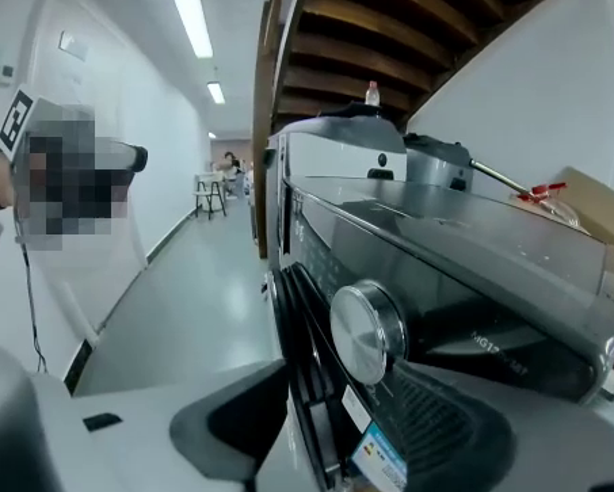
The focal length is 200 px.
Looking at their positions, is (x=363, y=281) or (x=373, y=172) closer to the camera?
(x=363, y=281)

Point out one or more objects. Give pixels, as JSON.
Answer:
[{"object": "cardboard box", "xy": [594, 216]}]

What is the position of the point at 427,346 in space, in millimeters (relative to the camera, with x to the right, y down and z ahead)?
(60, 51, 84)

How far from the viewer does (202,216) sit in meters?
3.568

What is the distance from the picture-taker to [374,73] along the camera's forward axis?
1.181 metres

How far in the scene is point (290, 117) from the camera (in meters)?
1.622

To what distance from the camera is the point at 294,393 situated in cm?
19.9

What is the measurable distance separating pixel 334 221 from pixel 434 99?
6.366 feet

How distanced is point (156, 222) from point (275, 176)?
208.0 centimetres

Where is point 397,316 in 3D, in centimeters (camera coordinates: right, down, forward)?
(4.8, 3.8, 9.8)

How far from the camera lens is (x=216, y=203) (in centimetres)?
369.7

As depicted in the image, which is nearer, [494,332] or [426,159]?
[494,332]

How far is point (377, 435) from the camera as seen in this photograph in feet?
0.387

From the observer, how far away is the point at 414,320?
0.092 m

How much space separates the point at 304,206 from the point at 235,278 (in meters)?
1.648

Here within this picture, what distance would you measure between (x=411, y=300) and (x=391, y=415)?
88 millimetres

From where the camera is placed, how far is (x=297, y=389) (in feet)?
0.658

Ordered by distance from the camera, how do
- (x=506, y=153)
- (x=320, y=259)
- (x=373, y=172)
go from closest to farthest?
(x=320, y=259) → (x=373, y=172) → (x=506, y=153)
